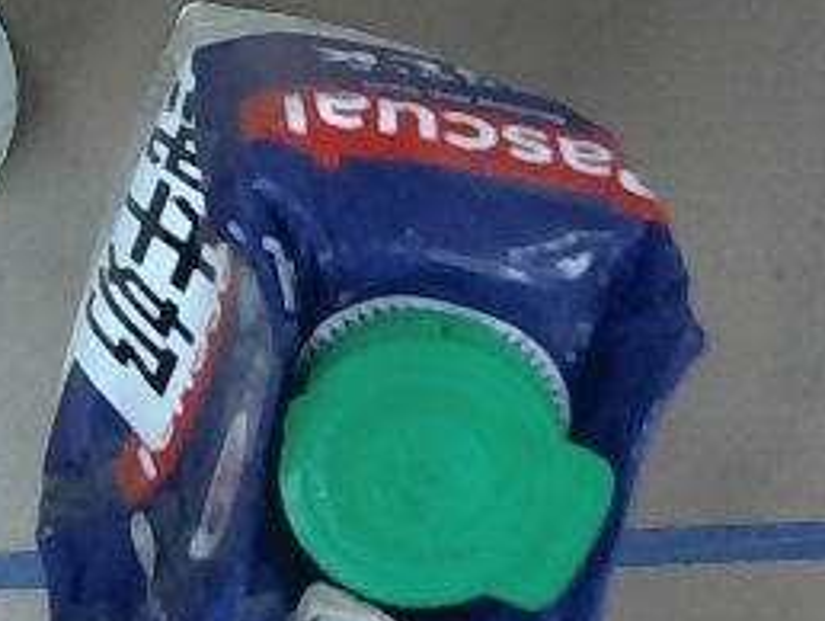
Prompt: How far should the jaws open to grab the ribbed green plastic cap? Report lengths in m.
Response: Close to 0.034 m.

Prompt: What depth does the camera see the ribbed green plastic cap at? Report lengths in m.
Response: Roughly 0.158 m from the viewpoint.

